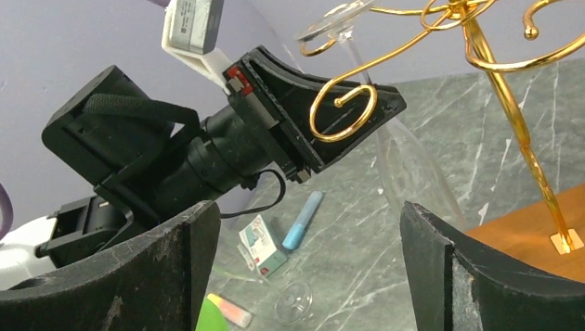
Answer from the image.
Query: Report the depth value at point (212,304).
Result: That's 53.0 centimeters.
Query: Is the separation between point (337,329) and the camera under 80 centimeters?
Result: yes
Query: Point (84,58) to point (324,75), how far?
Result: The distance is about 49.7 centimeters.
